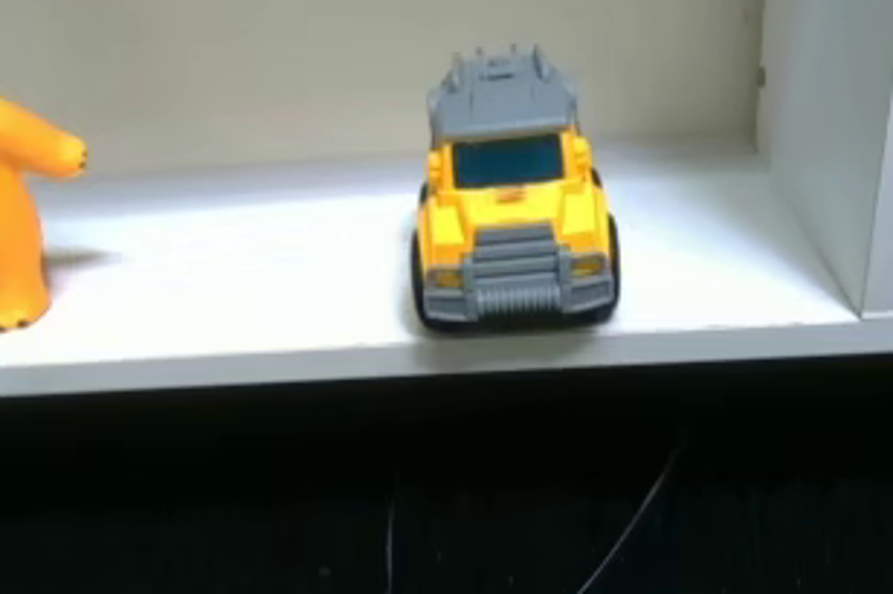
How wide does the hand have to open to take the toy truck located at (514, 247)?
5.3 centimeters.
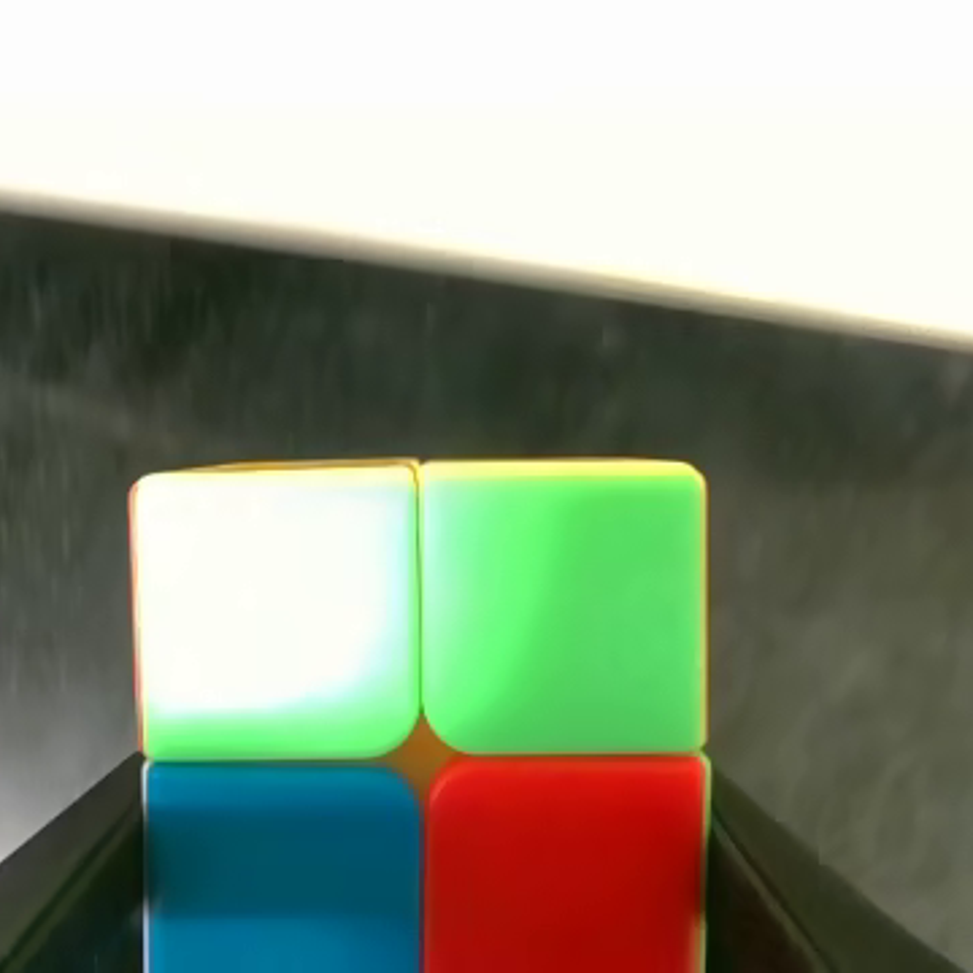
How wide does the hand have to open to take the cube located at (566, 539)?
2.7 centimeters.
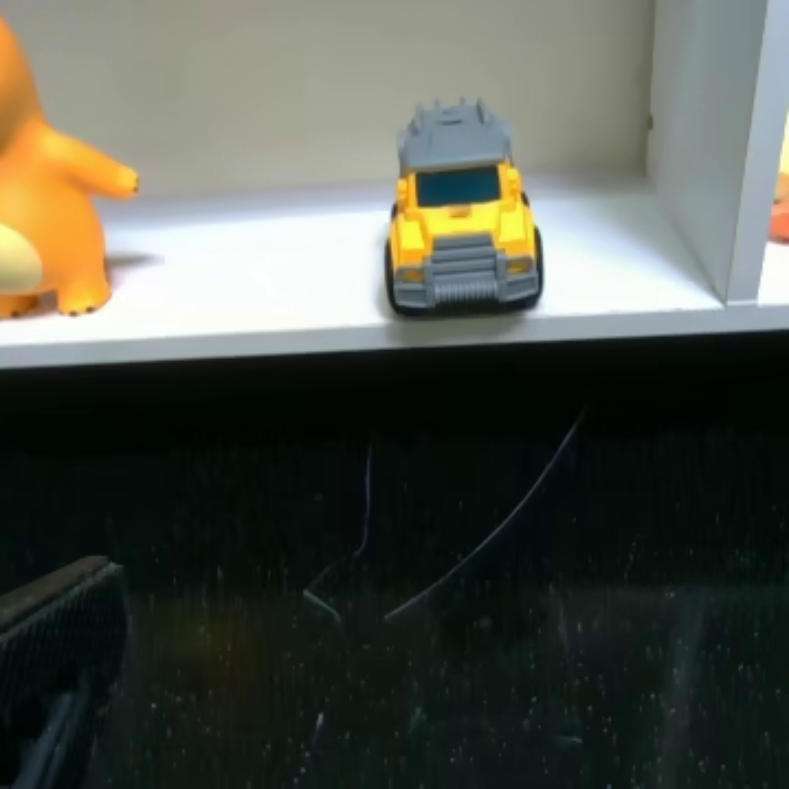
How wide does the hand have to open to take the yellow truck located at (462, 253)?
5.3 centimeters.
